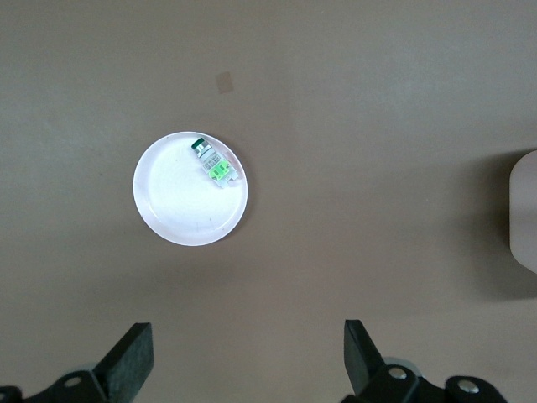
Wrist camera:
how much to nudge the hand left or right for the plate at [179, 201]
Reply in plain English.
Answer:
The lateral shift required before the jaws line up with the plate at [179, 201] is 14.3 centimetres to the left.
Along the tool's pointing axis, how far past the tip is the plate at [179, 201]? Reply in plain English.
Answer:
Projected onto the approach axis, the distance from the fingertips to the plate at [179, 201] comes to 38.2 centimetres.
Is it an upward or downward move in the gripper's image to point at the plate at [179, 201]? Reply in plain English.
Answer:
In image space, the end effector points at the plate at [179, 201] after moving up.
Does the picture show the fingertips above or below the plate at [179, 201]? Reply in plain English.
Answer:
In the picture, the fingertips are below the plate at [179, 201].
